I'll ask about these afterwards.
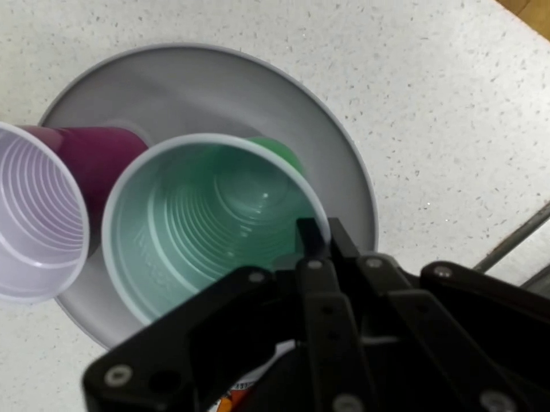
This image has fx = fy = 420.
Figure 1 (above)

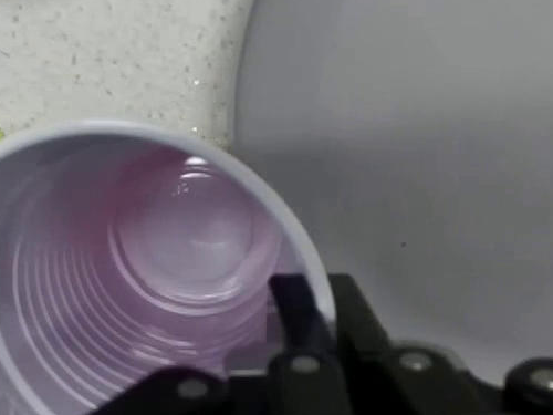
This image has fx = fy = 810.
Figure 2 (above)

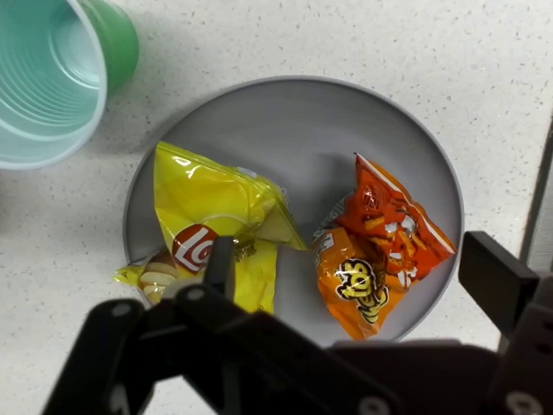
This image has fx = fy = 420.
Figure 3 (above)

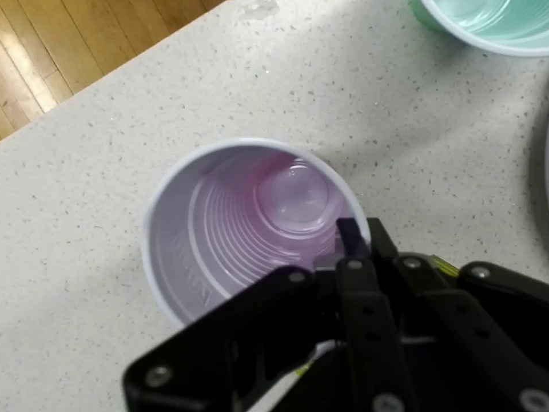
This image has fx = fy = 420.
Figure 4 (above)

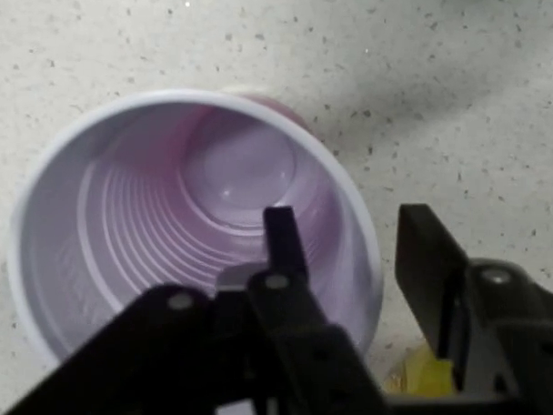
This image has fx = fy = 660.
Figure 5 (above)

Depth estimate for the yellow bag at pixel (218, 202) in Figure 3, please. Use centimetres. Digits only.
25.7

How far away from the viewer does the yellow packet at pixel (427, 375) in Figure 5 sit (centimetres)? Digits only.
22.8

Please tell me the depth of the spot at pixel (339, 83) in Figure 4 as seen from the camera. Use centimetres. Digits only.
26.1

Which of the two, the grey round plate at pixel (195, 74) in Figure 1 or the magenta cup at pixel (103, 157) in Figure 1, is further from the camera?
grey round plate

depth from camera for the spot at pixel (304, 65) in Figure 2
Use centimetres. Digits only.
30.1

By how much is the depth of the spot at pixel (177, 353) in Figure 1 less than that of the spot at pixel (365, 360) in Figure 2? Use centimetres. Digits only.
4.3

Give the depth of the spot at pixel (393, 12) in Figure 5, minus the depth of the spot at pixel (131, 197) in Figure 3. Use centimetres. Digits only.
-7.2

